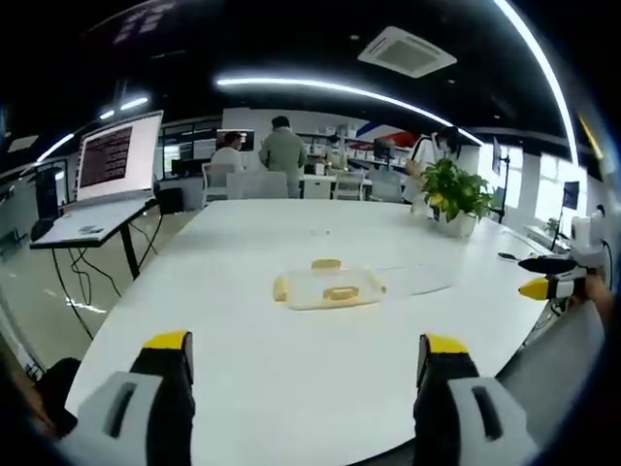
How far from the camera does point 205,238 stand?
22.42 inches

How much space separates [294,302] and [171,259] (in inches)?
13.25

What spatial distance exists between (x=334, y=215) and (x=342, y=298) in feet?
2.053

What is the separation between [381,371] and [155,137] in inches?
26.90

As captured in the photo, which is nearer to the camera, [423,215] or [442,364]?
[442,364]

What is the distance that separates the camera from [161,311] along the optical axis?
263 mm

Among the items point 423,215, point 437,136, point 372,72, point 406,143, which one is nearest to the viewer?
point 423,215

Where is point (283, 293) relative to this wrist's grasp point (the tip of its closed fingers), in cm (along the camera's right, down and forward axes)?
(-3.8, 4.2, 22.6)

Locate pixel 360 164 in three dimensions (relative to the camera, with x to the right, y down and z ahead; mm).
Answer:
(1526, -2184, 5437)

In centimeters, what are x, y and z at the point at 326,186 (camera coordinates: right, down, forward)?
(31.6, -88.3, 325.9)

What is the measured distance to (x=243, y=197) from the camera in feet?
4.746

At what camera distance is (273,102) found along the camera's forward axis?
4718 millimetres

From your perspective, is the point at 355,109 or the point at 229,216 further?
the point at 355,109

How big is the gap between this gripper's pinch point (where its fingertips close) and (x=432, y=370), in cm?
8.4

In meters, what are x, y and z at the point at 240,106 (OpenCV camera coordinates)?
(-1.870, -3.759, 4.600)

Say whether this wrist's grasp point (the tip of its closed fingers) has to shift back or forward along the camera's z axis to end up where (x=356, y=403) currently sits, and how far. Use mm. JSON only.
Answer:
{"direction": "forward", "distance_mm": 39}

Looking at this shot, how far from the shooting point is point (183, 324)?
249mm

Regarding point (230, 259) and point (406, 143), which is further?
point (406, 143)

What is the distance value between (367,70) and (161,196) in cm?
520.1

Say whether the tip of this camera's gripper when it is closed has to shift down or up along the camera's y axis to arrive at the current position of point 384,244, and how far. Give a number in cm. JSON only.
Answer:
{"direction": "up", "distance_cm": 4.1}

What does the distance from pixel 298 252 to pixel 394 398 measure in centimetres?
39.7

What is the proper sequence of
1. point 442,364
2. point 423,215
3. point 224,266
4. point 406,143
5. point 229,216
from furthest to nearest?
point 406,143, point 423,215, point 229,216, point 224,266, point 442,364

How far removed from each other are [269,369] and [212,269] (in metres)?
0.273

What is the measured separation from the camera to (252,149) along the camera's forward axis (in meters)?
3.322

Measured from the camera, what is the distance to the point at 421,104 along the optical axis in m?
3.306

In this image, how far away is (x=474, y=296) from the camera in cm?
32.9

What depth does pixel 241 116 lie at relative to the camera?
473.3cm
